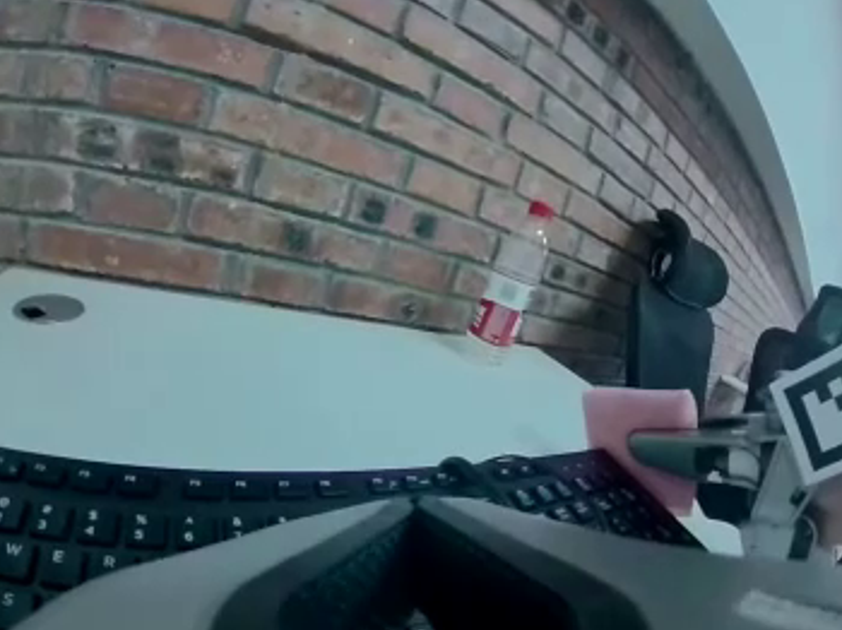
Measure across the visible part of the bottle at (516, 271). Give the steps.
Real size ≈ 21.5 cm
Opposite edges: (484, 357), (543, 202)
Size in pixels = sqrt((543 - 484)^2 + (357 - 202)^2) = 166 px
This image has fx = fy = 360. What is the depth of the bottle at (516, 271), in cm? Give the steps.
Depth = focal length * real size / size in pixels = 360 * 21.5 / 166 = 46.6 cm
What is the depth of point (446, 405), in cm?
34.6
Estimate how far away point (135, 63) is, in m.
0.273
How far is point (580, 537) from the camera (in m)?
0.071
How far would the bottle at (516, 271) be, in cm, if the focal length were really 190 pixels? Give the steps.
Depth = focal length * real size / size in pixels = 190 * 21.5 / 166 = 24.6 cm
